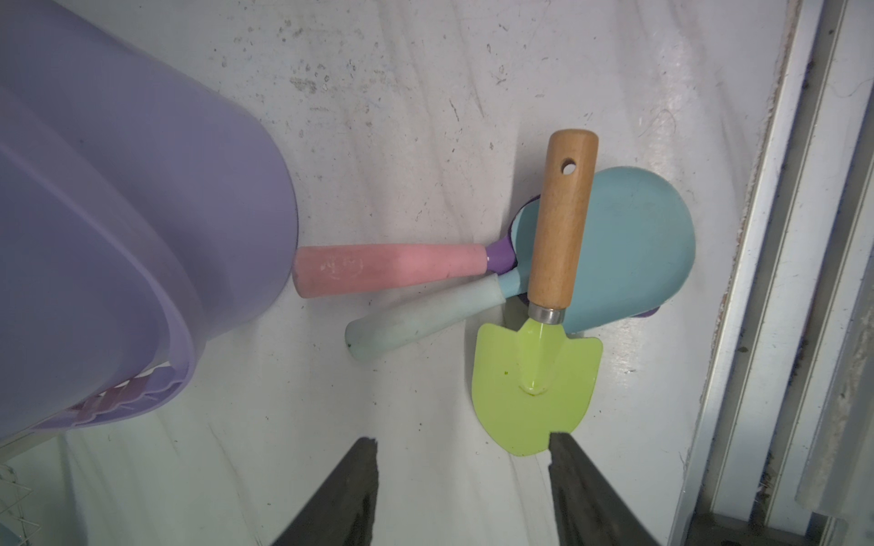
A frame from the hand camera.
1. What is the remaining forward travel for the fingers to reach the yellow shovel at column 535, row 370?
Options: 7 centimetres | 4 centimetres
7 centimetres
2. In a straight line, how far is the wood handle at column 571, row 149 from the fingertips?
Options: 12 centimetres | 26 centimetres
12 centimetres
3. Is the yellow shovel at column 535, row 370 to your left, gripper-wise?
Options: No | Yes
No
